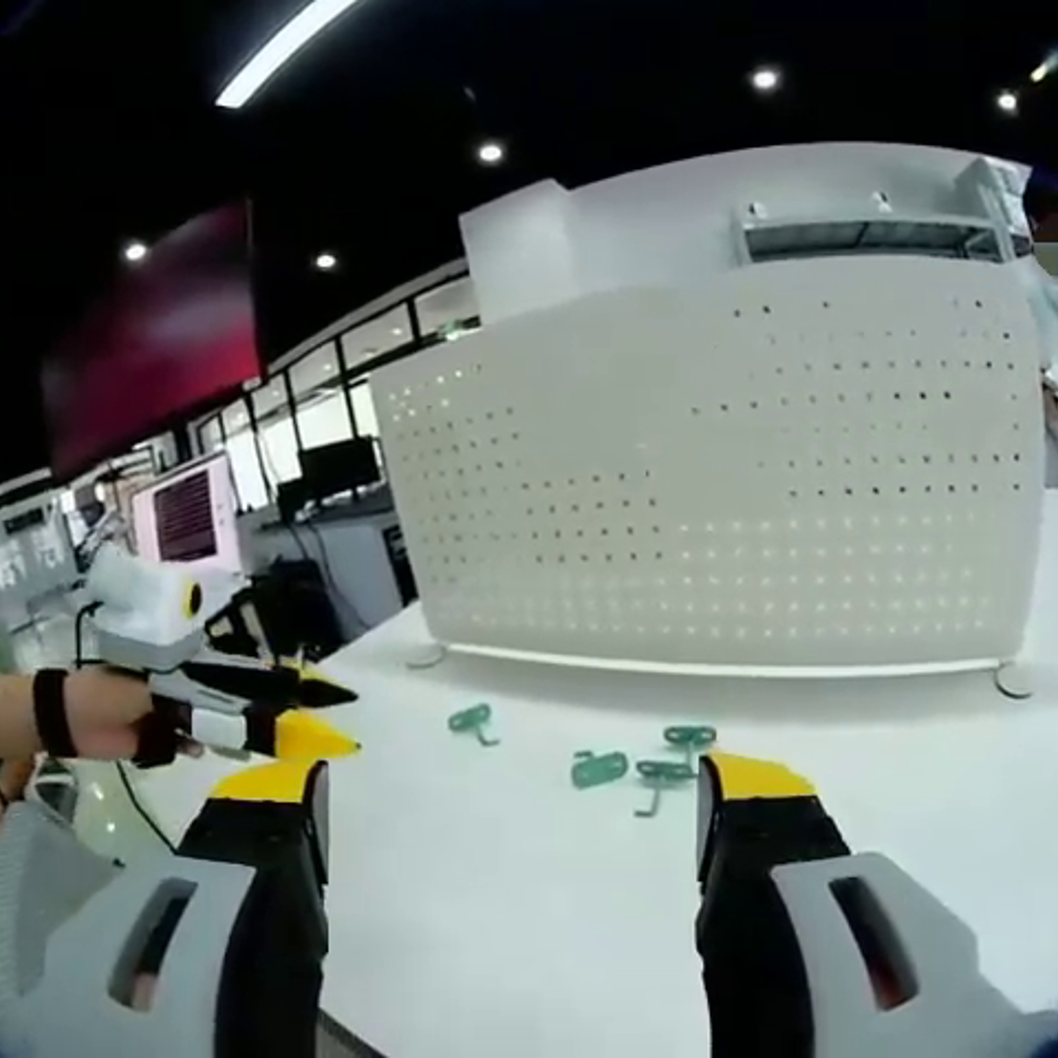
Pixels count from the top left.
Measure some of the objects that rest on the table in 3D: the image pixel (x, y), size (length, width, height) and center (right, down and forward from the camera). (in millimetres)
green plastic hook: [589, 770], [41, 9, 22], [54, 185, 319] mm

